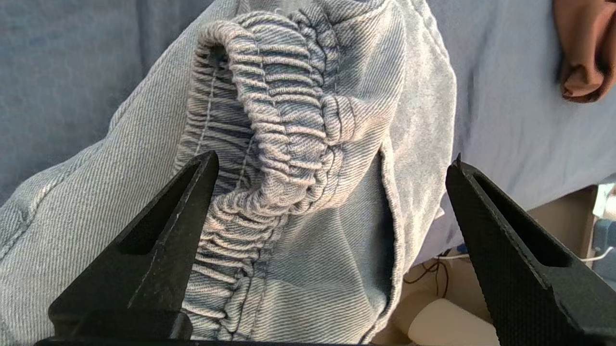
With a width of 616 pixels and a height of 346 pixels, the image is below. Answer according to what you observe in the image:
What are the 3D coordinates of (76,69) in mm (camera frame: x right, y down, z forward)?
(-112, -52, 151)

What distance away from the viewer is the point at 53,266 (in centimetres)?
14.0

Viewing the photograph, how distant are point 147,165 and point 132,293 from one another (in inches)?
3.96

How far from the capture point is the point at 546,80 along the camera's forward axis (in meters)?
0.433

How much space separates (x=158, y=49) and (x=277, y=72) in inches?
3.59

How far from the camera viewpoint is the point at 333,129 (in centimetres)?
11.8

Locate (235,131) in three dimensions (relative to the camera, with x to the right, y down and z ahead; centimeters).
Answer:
(-3.1, -1.9, 13.2)

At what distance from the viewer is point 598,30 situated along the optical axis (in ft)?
1.338

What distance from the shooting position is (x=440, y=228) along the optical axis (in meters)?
0.379

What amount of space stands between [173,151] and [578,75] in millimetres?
544

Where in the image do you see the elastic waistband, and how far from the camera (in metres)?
[274, 124], 0.110 metres

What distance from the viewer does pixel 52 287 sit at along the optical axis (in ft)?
0.467

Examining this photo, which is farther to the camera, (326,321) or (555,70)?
(555,70)

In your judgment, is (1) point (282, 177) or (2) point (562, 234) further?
(2) point (562, 234)

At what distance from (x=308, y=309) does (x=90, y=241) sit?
105 millimetres

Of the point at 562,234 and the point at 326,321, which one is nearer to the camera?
the point at 326,321

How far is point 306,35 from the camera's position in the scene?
0.404 feet

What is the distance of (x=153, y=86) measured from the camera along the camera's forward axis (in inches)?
6.03
